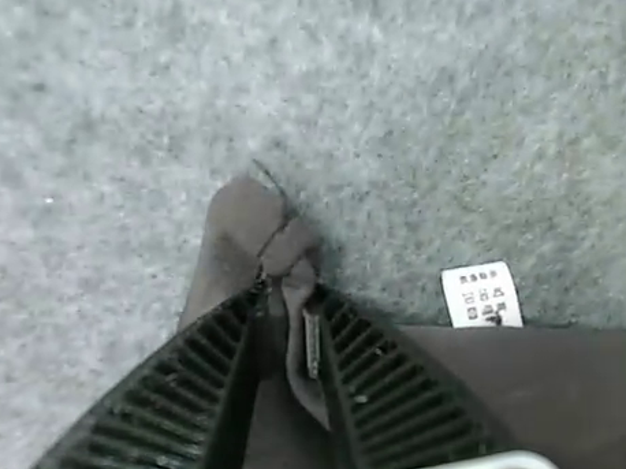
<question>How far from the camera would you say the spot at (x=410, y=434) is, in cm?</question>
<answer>8.9 centimetres</answer>
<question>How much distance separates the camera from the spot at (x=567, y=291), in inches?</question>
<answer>5.3 inches</answer>
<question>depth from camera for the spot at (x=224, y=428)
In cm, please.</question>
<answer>9.4 centimetres</answer>
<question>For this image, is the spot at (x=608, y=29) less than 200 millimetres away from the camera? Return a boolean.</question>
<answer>True</answer>
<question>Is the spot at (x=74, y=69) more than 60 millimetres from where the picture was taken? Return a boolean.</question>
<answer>True</answer>
